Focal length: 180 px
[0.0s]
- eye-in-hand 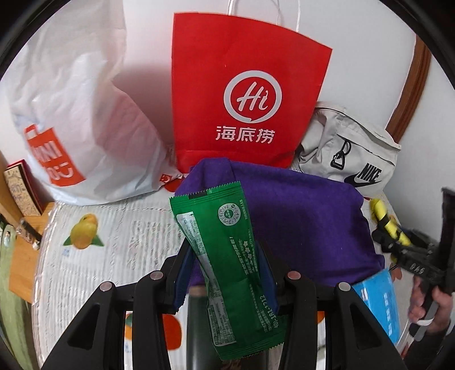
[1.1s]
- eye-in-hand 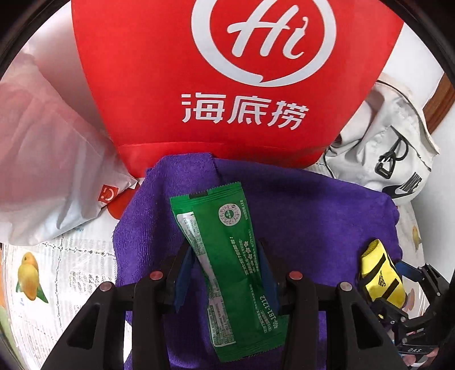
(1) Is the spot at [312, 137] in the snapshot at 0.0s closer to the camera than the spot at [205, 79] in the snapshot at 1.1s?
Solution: No
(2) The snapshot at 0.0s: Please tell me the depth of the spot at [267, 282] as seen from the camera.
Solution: 8.3 centimeters
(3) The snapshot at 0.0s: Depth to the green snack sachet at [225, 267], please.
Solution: 10.3 centimeters
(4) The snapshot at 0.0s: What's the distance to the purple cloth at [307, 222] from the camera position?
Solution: 28.4 centimeters
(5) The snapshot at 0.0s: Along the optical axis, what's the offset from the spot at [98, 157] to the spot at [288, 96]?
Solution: 5.8 centimeters
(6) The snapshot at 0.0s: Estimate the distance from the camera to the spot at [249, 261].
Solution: 10.6 centimeters
